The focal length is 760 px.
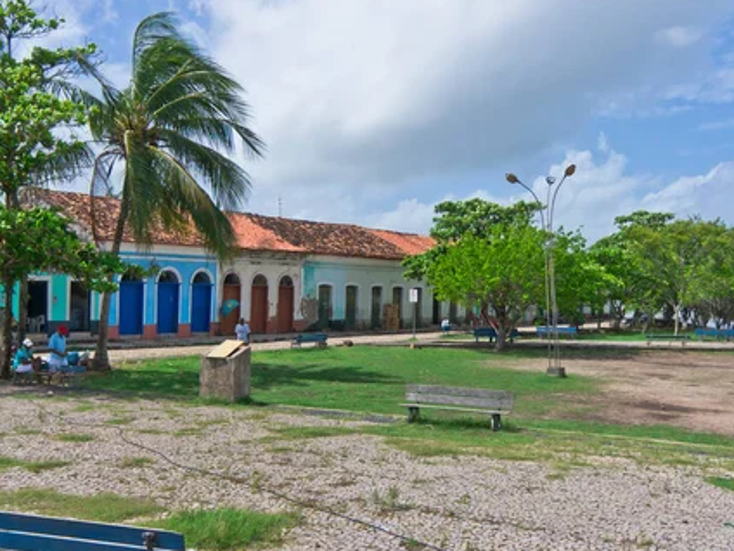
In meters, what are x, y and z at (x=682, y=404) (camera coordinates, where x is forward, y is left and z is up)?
(14.46, -5.89, -2.42)

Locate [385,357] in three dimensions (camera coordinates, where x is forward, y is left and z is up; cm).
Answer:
(2254, -53, -246)

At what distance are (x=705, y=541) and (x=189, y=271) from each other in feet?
78.0

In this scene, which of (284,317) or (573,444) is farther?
(284,317)

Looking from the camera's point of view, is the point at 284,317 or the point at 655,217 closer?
the point at 284,317

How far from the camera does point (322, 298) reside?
34.0m

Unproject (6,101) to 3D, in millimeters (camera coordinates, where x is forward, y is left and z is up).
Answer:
(13557, 6603, 3185)

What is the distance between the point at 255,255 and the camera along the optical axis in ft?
99.6

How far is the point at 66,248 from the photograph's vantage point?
13099mm

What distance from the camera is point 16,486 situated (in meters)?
6.48

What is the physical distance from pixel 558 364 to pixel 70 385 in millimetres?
11663

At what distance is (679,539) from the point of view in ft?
18.6

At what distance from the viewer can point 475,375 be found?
18460 mm

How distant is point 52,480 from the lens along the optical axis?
6.70 metres

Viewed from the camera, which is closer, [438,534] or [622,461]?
[438,534]

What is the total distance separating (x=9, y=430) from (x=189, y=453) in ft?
8.82

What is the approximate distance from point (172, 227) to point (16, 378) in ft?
15.9

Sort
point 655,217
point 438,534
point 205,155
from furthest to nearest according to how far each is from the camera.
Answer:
point 655,217 > point 205,155 > point 438,534

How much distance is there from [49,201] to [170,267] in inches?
469

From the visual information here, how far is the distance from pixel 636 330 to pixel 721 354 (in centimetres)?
1719

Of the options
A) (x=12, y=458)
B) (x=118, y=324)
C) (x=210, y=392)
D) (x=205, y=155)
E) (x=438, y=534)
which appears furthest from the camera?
(x=118, y=324)

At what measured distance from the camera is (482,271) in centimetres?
2454

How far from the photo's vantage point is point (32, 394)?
12488mm
